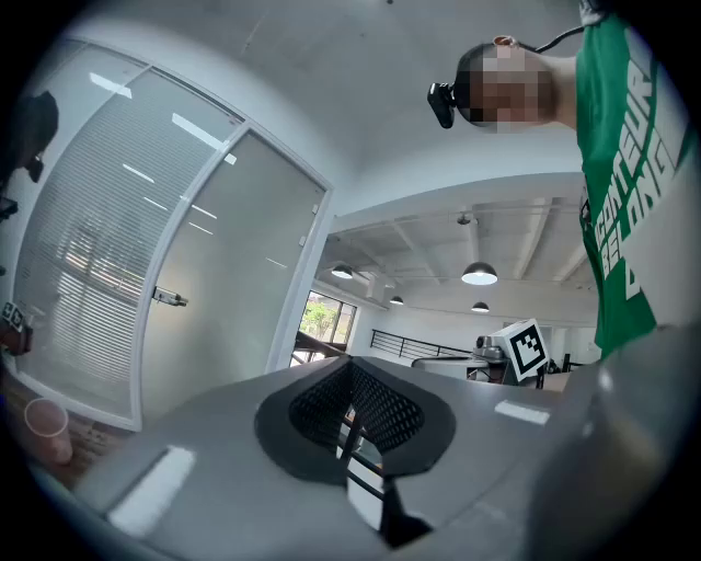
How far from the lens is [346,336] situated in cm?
607.3

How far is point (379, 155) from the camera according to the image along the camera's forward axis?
1.62 metres

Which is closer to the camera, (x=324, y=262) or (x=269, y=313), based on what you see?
(x=269, y=313)

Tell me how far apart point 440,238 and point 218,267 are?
3916mm

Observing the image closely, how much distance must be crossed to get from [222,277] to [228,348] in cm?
47.6

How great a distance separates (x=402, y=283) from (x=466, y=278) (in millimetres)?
4235

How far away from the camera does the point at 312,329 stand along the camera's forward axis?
5141 mm

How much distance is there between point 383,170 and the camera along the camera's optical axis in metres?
1.41

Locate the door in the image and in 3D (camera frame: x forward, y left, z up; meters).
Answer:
[237,274], at (0.957, 0.744, 0.020)

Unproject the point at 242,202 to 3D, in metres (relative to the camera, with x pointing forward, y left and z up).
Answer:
(0.947, 0.734, 0.513)

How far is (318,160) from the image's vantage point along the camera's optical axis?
1.33m

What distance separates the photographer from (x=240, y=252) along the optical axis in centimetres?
96.6

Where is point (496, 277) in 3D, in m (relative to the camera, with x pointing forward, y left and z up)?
(1.738, -1.903, -0.004)

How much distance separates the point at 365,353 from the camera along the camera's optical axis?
20.320ft

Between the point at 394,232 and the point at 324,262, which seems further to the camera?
the point at 324,262

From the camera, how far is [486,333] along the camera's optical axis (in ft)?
13.79

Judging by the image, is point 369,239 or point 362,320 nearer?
point 369,239

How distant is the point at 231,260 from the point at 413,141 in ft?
6.32
